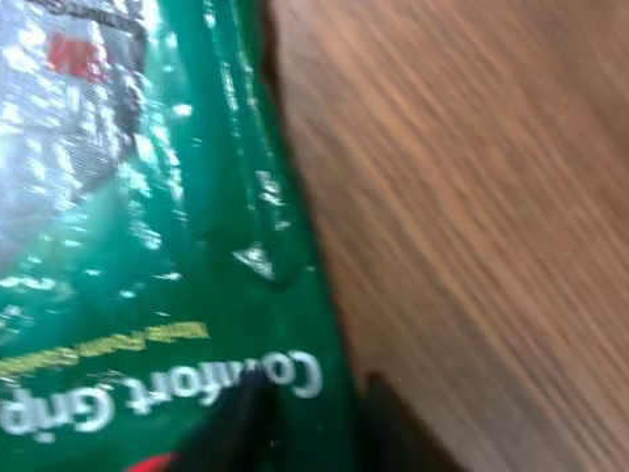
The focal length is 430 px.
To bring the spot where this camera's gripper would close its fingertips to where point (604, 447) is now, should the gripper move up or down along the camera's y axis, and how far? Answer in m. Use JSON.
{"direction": "down", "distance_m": 0.020}

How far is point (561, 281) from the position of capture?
0.353 feet

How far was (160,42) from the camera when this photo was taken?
3.58 inches

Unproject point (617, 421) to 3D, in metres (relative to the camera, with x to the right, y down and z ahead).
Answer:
(0.078, 0.048, 0.108)

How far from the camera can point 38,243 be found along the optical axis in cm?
9.2

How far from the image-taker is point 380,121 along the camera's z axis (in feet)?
0.352

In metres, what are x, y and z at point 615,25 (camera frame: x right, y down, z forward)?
(0.076, -0.053, 0.106)

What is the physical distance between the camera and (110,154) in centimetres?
9.0

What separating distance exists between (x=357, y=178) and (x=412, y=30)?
1.57 inches

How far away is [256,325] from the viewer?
8.9 cm

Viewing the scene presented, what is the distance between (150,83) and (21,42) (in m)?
0.029

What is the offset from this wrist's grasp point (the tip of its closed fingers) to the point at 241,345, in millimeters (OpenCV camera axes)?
(-15, -12, -6)

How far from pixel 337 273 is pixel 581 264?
0.204ft

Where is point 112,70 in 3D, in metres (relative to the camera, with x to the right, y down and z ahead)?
(-0.044, -0.036, 0.091)

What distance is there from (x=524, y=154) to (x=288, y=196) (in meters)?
0.062

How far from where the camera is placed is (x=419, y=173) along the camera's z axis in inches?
4.23

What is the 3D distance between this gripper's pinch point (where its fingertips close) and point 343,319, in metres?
0.021

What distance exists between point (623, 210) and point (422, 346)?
6.2 centimetres

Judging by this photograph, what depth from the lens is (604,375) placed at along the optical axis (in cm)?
10.8

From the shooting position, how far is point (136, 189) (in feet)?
0.289

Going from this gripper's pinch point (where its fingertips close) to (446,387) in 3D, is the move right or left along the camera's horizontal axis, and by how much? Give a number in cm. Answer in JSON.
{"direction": "right", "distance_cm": 3.4}

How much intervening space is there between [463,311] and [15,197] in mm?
108
